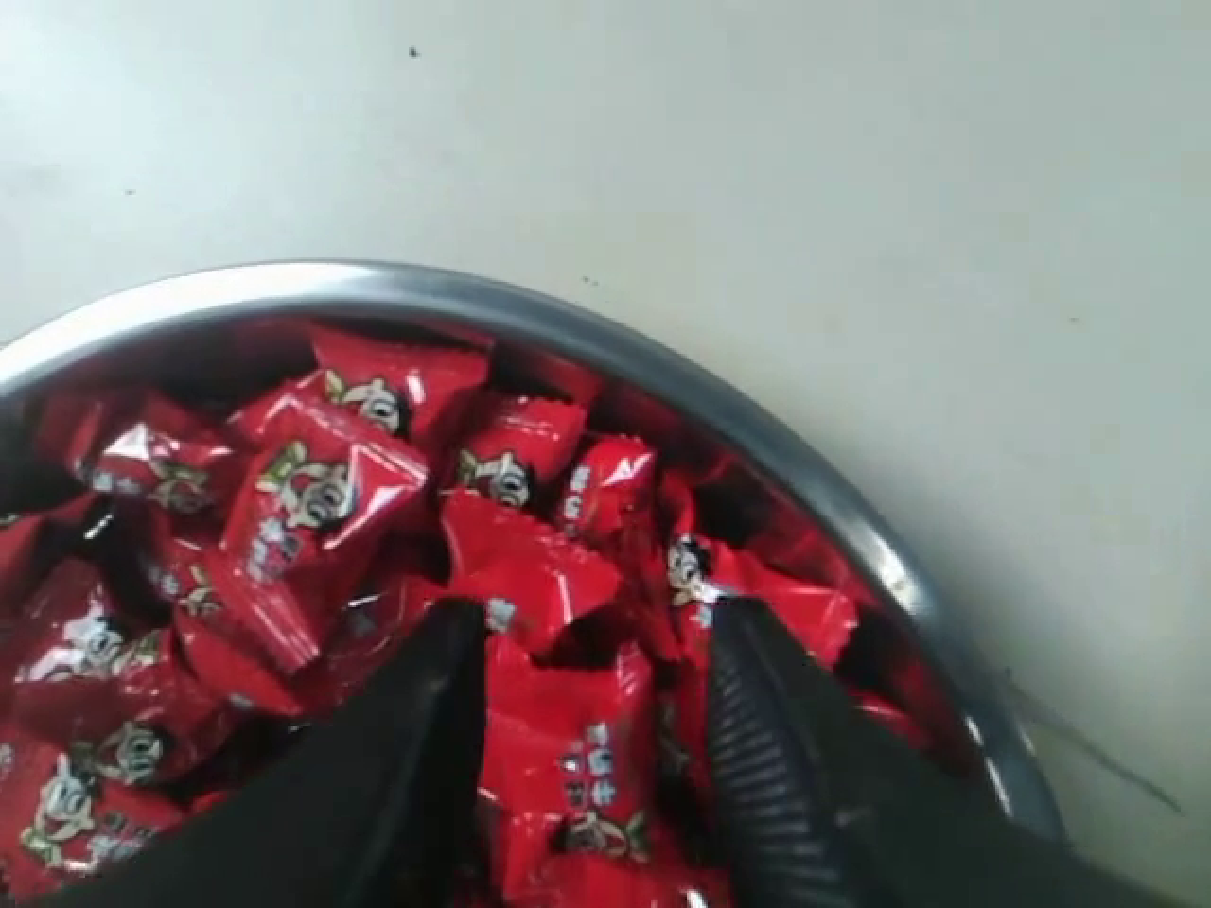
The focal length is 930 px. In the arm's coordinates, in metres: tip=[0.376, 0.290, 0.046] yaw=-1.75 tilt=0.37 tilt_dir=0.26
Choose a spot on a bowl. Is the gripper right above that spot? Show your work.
Bowl: pixel (165, 331)
Going straight down, the gripper lands at: (633, 591)
Gap right in the image ≈ -0.077 m
Gap up in the image ≈ 0.043 m
Image right, in the arm's axes = (cos(yaw), sin(yaw)) = (cos(-1.75), sin(-1.75)) = (-0.178, -0.984)
Image up, in the arm's axes = (-sin(yaw), cos(yaw)) = (0.984, -0.178)
Move = gap right × image right + gap up × image up = -0.077 × (-0.178, -0.984) + 0.043 × (0.984, -0.178) = (0.056, 0.068) m
Target = tip + move = (0.376, 0.290) + (0.056, 0.068) = (0.432, 0.358) m
Distance to move = √(0.056² + 0.068²) = 0.088 m
Lined up (within 0.02 m)? 0.088 ≥ 0.02, so no
